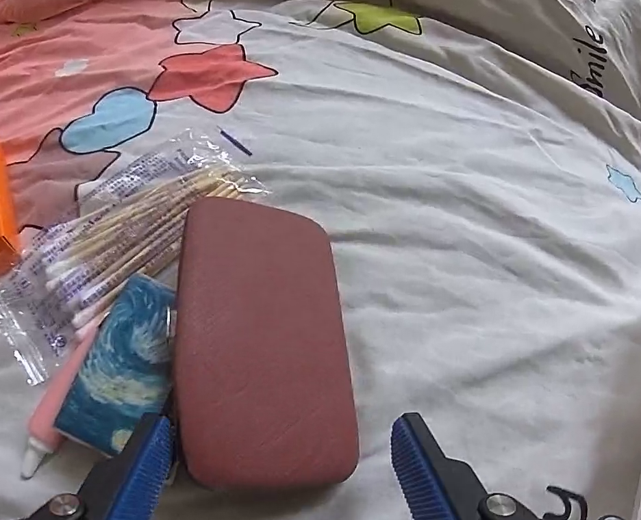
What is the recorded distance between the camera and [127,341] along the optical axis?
0.132 m

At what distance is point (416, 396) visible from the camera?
148 mm

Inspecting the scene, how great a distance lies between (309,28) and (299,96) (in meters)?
0.091

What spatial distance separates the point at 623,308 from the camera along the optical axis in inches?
6.82

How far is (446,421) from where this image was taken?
0.471 feet

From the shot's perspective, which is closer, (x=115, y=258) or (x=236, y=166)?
(x=115, y=258)

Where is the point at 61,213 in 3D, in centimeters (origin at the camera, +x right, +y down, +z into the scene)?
(-13.1, -2.8, 18.6)

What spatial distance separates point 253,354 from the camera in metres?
0.129

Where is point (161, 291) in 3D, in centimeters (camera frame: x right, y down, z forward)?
(-5.7, 1.1, 14.5)

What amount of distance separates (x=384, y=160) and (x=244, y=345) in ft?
0.415

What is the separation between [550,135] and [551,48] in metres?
0.087

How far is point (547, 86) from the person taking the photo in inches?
9.99

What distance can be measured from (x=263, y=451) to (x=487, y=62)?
11.17 inches

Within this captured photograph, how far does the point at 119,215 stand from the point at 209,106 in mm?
96

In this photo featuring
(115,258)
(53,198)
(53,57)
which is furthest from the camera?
(53,57)

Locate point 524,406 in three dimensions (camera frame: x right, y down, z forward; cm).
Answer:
(8.3, 5.6, 14.7)

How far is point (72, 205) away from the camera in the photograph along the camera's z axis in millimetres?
188

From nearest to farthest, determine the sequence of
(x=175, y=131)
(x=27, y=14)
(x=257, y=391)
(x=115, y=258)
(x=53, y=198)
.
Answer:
1. (x=257, y=391)
2. (x=115, y=258)
3. (x=53, y=198)
4. (x=175, y=131)
5. (x=27, y=14)

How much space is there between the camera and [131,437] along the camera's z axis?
93 mm

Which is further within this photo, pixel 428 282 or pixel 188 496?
pixel 428 282

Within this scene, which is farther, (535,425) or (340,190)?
(340,190)

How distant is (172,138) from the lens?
0.693 feet

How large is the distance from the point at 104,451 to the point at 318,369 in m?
0.077
